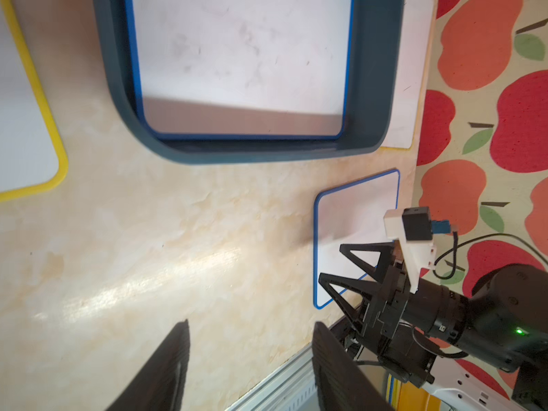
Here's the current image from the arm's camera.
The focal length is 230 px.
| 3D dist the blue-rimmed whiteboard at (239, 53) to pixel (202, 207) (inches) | 6.1 |
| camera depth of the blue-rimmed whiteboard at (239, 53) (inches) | 9.1 |
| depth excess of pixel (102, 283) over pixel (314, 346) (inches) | 4.0 |
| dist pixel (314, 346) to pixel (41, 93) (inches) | 9.0 |
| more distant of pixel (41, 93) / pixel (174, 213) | pixel (174, 213) |
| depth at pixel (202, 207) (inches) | 9.8 |
